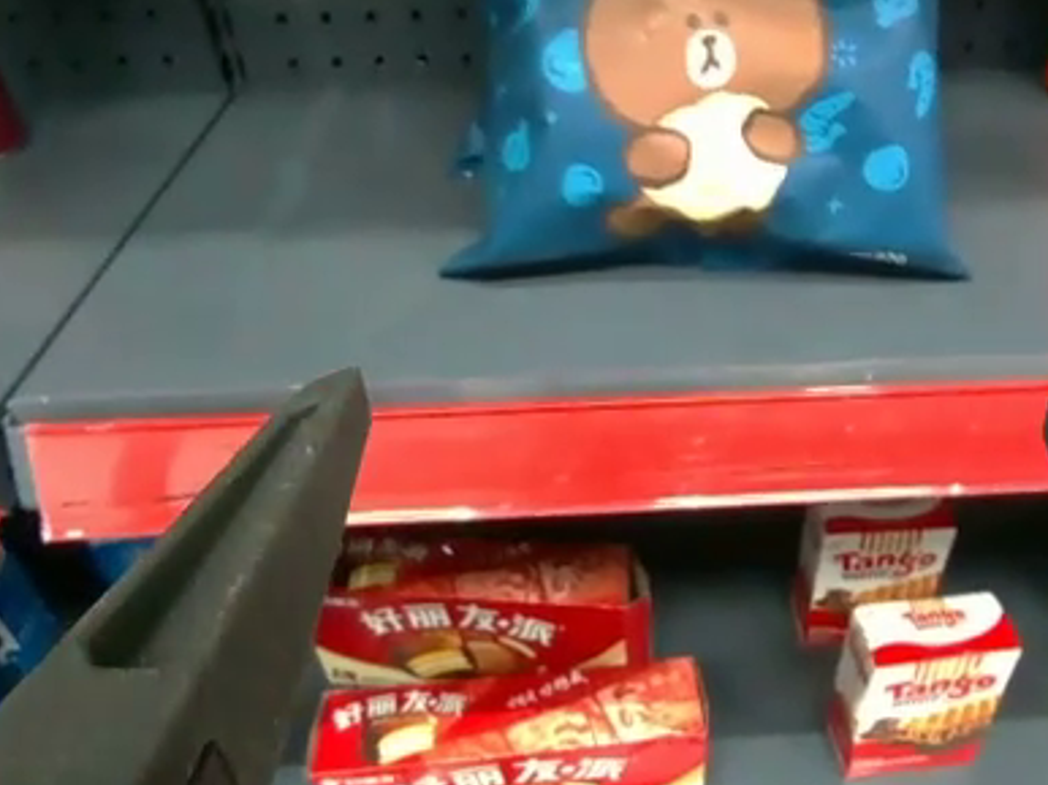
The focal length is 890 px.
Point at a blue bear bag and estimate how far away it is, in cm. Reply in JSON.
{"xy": [704, 131], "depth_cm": 31.4}
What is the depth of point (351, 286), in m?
0.35
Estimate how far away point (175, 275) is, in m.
0.36
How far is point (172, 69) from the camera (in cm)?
50.1
